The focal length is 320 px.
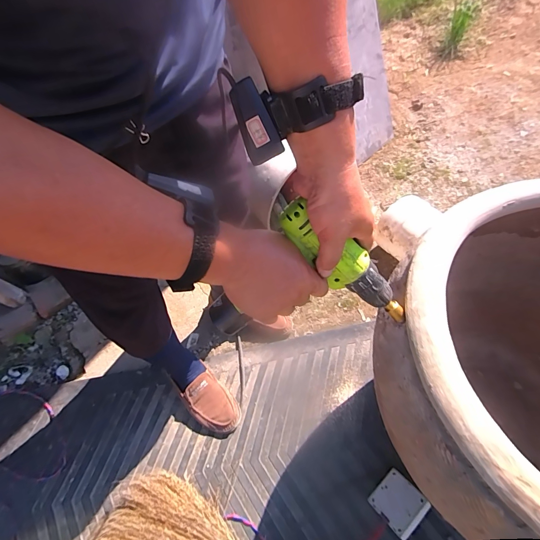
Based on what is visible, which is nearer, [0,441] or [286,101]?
[286,101]

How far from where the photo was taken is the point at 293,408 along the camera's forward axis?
0.770m

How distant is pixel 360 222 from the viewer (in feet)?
1.085

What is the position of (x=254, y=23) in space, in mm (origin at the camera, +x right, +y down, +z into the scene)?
(-12, -196, 255)

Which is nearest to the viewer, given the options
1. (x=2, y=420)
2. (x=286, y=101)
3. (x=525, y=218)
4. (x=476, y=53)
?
(x=286, y=101)

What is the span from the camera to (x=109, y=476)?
0.737m

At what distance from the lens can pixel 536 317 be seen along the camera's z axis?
0.691 m

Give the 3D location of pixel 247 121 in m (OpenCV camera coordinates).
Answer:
(-0.020, -0.134, 0.288)

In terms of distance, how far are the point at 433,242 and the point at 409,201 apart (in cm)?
47.6

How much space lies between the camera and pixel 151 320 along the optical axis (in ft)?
1.895

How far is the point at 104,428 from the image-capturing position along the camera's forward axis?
789 millimetres

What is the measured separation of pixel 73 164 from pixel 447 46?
2.005 m

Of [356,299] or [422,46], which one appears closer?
[356,299]

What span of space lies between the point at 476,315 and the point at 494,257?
141 millimetres

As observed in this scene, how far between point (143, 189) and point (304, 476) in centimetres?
69.9

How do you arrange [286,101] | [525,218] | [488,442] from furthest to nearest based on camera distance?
[525,218]
[488,442]
[286,101]

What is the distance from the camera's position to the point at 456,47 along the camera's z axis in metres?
1.597

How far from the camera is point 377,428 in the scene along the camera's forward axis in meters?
0.737

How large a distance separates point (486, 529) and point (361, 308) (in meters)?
0.601

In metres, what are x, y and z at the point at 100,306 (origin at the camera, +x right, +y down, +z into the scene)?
(-0.276, 0.059, 0.525)

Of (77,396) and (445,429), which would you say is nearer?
(445,429)

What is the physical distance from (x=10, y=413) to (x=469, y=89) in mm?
2039

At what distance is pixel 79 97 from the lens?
1.005 ft
